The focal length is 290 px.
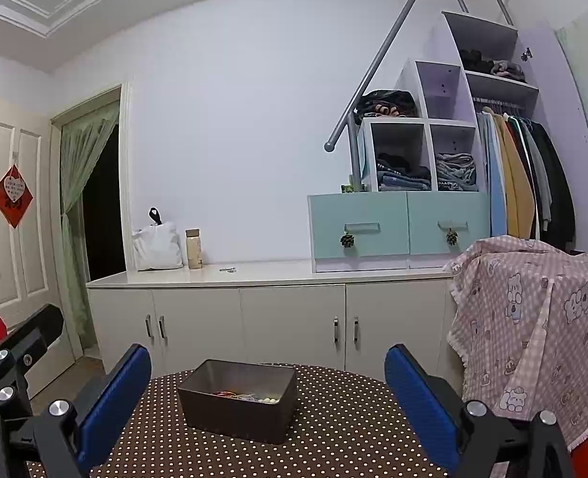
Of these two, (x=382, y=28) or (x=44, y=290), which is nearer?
(x=382, y=28)

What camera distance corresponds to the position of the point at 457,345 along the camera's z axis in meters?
0.89

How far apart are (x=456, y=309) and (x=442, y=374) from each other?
26.8cm

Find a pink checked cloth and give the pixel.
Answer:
(554, 322)

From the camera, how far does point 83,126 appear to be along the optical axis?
171.6 centimetres

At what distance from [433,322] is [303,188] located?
84.5 cm

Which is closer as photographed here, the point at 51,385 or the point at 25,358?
the point at 25,358

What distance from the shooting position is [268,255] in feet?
4.78

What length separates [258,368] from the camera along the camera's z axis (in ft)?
1.27

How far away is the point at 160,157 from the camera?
1.49m

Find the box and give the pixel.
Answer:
(239,399)

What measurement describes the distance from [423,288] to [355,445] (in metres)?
0.75

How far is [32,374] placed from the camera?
46.69 inches

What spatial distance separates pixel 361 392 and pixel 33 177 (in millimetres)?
2271

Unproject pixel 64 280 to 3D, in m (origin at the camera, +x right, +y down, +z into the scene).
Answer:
(-1.746, 0.287, 1.746)

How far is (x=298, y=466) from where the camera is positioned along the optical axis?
0.26m

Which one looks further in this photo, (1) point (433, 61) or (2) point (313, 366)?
(1) point (433, 61)

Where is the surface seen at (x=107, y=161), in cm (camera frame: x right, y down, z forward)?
(-136.9, -61.1, 184.9)

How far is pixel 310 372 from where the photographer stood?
47.7 centimetres
